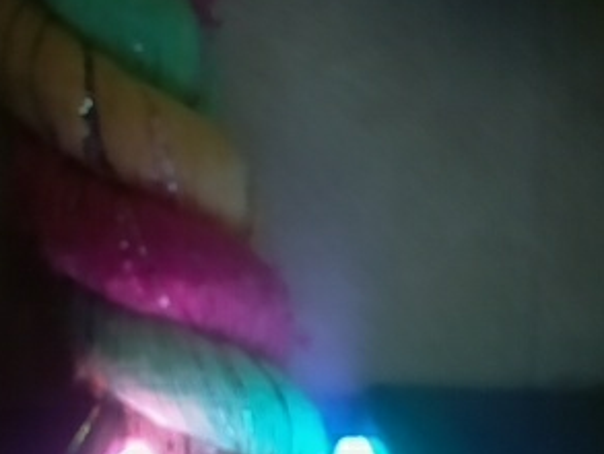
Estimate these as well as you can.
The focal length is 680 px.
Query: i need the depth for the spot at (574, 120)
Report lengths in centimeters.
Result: 7.7 centimeters
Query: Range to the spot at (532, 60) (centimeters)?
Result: 7.6 centimeters
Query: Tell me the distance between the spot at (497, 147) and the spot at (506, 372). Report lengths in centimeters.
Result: 2.4 centimeters
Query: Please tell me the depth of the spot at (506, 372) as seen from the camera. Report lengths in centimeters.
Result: 7.4 centimeters
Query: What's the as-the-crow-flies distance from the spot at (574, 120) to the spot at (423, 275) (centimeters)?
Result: 2.4 centimeters
